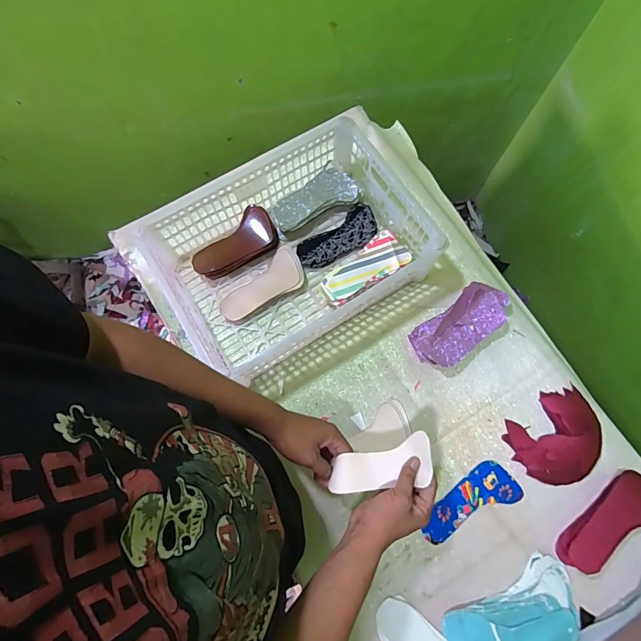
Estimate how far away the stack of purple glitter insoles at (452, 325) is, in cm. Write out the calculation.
Endpoints: (419, 360), (503, 292)
Physical span ≈ 20.0 cm
Apparent span = sqrt((503 - 419)^2 + (360 - 292)^2) = 108 px
Focal length ≈ 390 px
Depth = focal length * physical span / apparent span = 390 * 20.0 / 108 = 72.2 cm
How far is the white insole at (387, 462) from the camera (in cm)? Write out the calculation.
Endpoints: (332, 466), (432, 459)
Physical span ≈ 14.4 cm
Apparent span = sqrt((432 - 332)^2 + (466 - 459)^2) = 100 px
Depth = focal length * physical span / apparent span = 390 * 14.4 / 100 = 56.2 cm
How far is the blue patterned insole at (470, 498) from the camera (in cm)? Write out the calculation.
Endpoints: (422, 532), (516, 481)
Physical span ≈ 18.3 cm
Apparent span = sqrt((516 - 422)^2 + (532 - 481)^2) = 107 px
Depth = focal length * physical span / apparent span = 390 * 18.3 / 107 = 66.7 cm
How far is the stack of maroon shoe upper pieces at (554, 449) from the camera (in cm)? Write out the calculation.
Endpoints: (501, 436), (602, 436)
Physical span ≈ 17.6 cm
Apparent span = 602 - 501 = 101 px
Depth = focal length * physical span / apparent span = 390 * 17.6 / 101 = 68.0 cm
